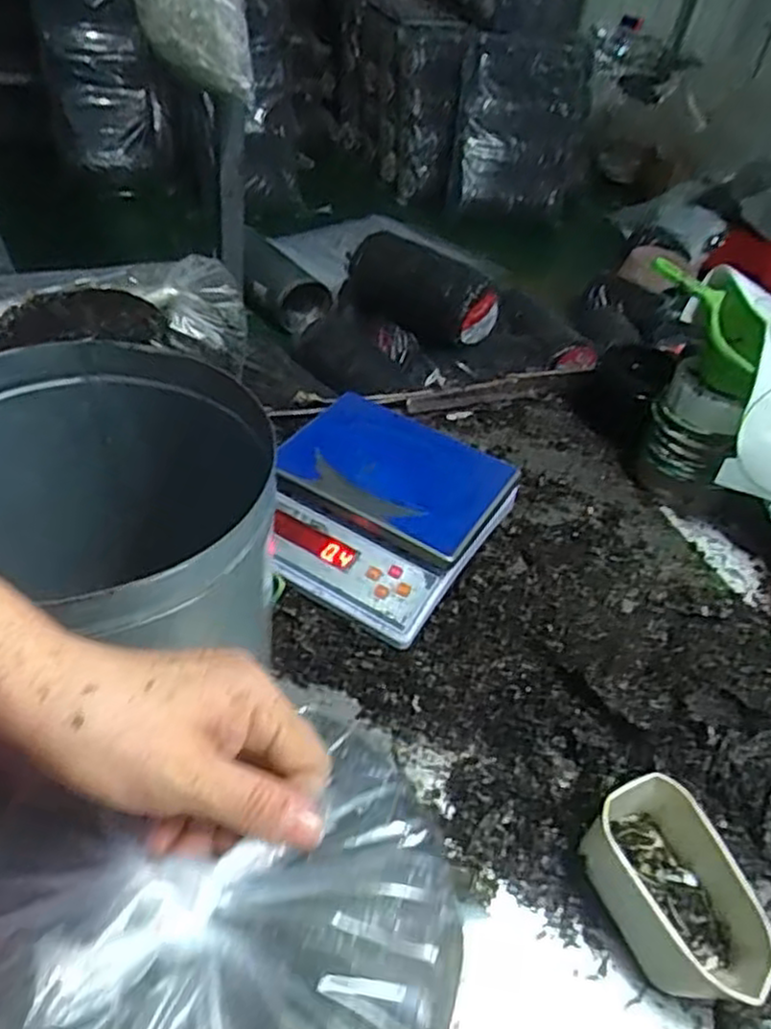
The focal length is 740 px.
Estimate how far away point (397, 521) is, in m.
0.908
